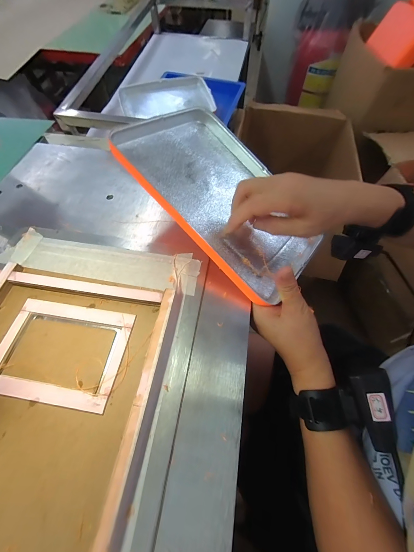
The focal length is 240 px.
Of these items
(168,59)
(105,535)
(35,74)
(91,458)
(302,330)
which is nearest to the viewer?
(105,535)

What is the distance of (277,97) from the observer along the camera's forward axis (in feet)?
4.838

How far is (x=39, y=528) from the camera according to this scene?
174mm

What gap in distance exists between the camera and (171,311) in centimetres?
24.8

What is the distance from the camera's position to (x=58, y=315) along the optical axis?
0.257 metres

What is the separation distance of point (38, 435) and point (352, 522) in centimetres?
27.1

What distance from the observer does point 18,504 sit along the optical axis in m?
0.179

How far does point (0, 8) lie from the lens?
3.291 ft

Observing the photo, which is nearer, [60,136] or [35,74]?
[60,136]

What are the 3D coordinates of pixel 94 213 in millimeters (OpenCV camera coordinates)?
(-160, -89, 339)

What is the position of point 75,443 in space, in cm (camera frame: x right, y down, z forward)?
(-11.0, 14.0, 20.0)

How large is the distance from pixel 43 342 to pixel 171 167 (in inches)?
9.58

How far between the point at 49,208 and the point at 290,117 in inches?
38.84

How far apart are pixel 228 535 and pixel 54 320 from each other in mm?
242

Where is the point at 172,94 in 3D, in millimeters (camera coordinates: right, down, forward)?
(-103, -543, 714)

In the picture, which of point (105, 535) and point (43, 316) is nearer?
point (105, 535)

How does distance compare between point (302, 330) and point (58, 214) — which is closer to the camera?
point (302, 330)

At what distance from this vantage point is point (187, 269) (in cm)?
28.7

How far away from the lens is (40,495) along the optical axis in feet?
0.595

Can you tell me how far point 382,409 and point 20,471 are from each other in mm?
316

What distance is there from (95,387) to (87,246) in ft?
0.556

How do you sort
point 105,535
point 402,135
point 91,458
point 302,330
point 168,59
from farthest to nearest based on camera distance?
point 168,59 → point 402,135 → point 302,330 → point 91,458 → point 105,535

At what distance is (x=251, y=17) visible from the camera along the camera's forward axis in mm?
1228
